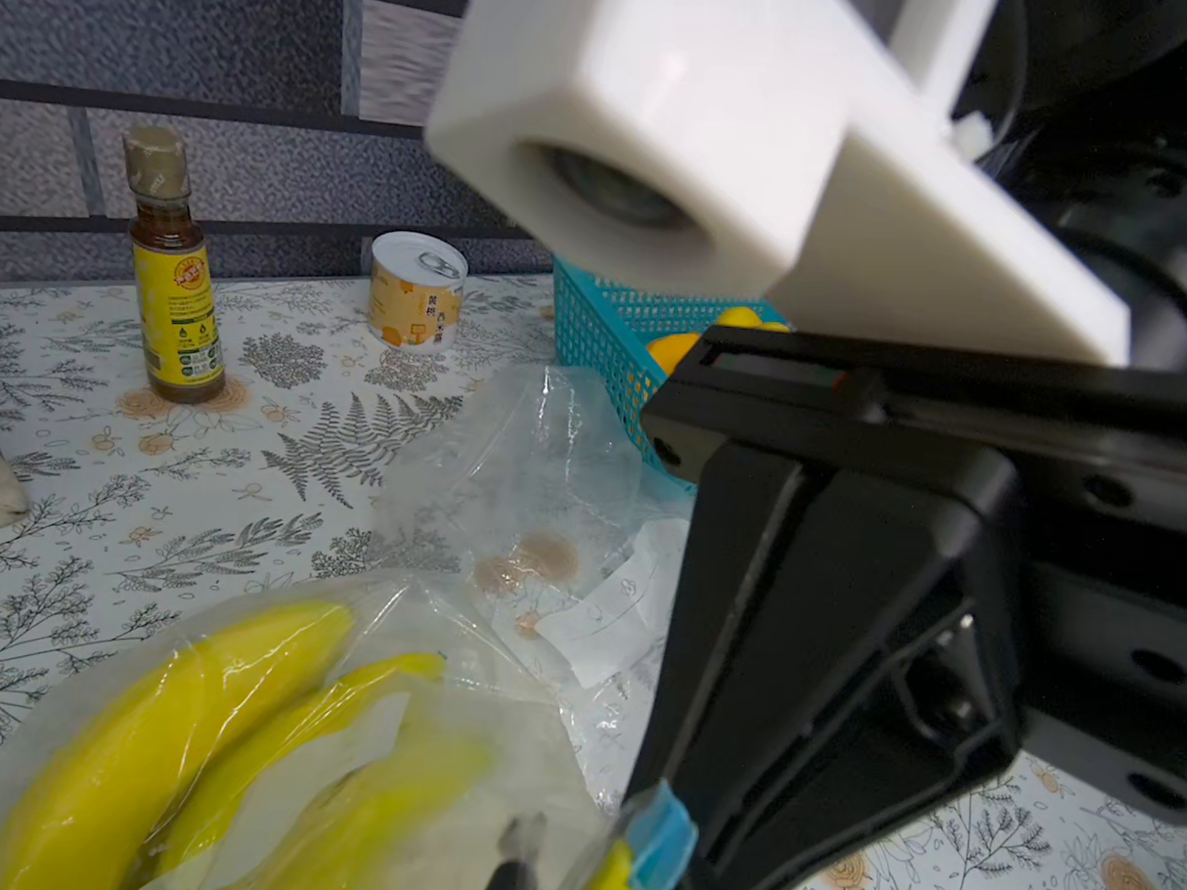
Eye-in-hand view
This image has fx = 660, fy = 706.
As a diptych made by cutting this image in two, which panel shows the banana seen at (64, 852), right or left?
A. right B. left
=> B
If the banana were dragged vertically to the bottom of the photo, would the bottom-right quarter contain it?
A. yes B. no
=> B
